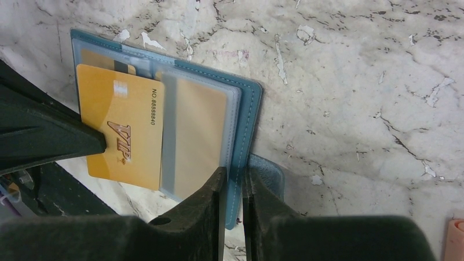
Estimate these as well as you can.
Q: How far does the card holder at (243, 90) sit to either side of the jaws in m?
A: Right: 0.005 meters.
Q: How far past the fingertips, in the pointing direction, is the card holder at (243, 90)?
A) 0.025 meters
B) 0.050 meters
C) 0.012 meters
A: A
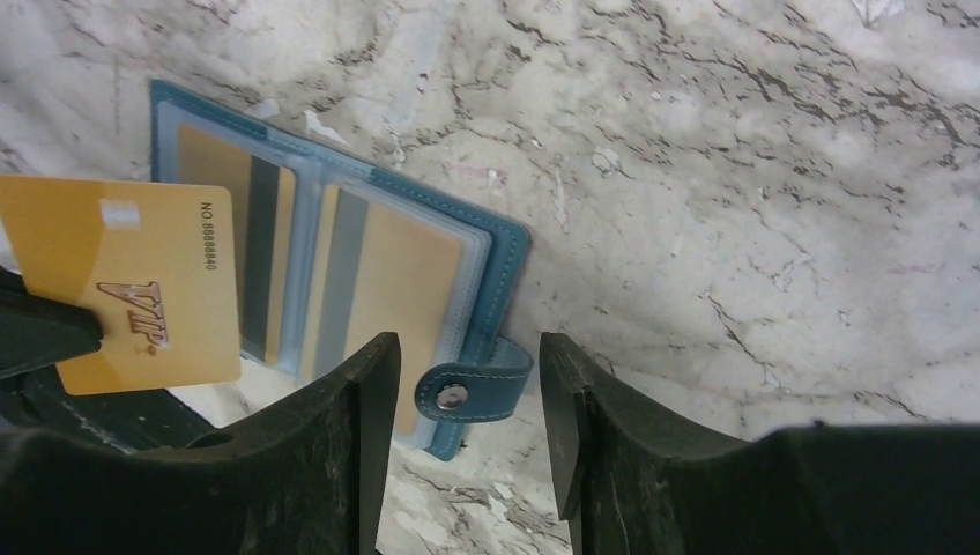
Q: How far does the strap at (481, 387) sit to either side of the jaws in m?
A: Right: 0.003 meters.
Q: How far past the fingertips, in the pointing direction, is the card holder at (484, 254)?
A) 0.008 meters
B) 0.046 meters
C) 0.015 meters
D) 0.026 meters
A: D
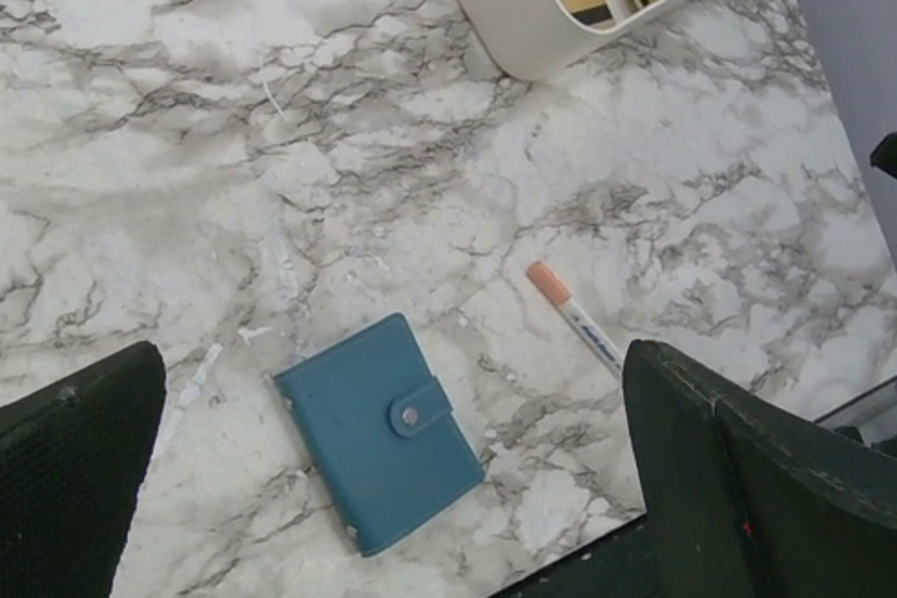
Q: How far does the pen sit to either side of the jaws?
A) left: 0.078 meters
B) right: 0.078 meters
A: B
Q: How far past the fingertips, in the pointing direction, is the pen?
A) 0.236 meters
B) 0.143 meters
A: A
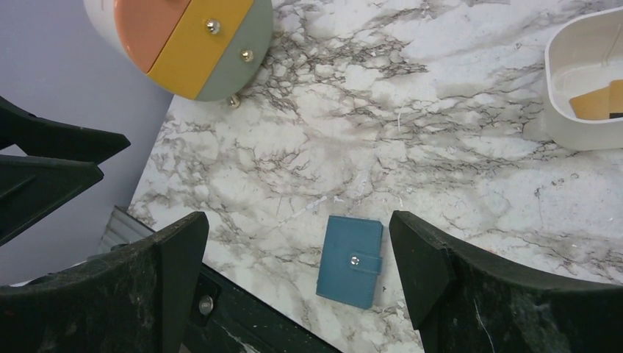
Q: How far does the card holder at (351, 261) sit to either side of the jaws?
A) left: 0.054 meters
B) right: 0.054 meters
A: B
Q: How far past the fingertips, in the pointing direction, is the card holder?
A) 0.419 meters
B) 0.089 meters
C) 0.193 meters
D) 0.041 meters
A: B
